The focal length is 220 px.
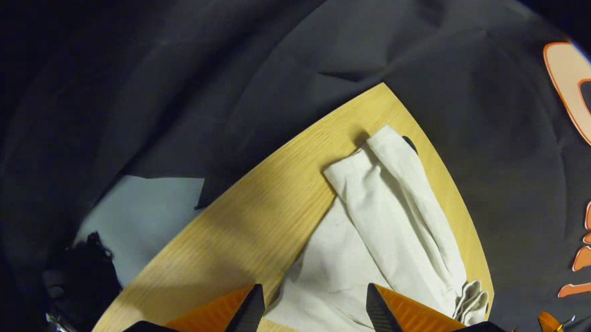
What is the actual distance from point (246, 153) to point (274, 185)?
0.415 metres

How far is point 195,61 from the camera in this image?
0.343 m

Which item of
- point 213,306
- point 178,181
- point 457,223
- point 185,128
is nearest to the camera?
point 213,306

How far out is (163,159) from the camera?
60.4 centimetres

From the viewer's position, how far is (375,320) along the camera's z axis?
9.0cm

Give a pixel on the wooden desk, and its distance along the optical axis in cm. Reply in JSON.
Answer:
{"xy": [262, 223], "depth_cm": 17.8}

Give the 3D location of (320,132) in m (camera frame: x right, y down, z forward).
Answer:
(0.031, -0.049, 0.269)

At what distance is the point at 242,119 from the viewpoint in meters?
0.506

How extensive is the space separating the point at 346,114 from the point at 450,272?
1.193 ft

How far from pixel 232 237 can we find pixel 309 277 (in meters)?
0.082

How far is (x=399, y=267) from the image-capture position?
22.8cm

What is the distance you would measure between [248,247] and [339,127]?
21.6 cm

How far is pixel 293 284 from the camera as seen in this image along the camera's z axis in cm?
16.0

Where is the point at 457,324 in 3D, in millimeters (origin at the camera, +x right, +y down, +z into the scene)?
(77, 82, 52)

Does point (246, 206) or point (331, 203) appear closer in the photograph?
point (246, 206)

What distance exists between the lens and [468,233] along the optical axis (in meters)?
0.422

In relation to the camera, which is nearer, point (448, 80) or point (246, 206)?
point (246, 206)

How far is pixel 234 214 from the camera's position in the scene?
0.554 ft
